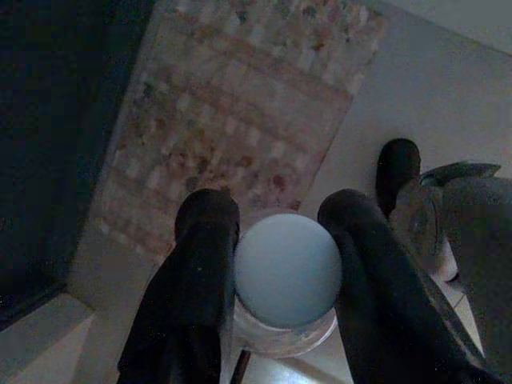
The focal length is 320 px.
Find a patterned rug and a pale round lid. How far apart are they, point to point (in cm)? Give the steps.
Patterned rug: pixel (248, 84), depth ≈ 61.4 cm
Pale round lid: pixel (286, 258), depth ≈ 7.7 cm
Difference across the image ≈ 21.9 cm
Depth difference = 61.4 - 7.7 = 53.7 cm
Distance = sqrt(difference across the image^2 + depth difference^2) = sqrt(21.9^2 + 53.7^2) = 58.0 cm
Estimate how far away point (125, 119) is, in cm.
67.2
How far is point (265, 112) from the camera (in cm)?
62.0
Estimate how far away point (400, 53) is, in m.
0.560
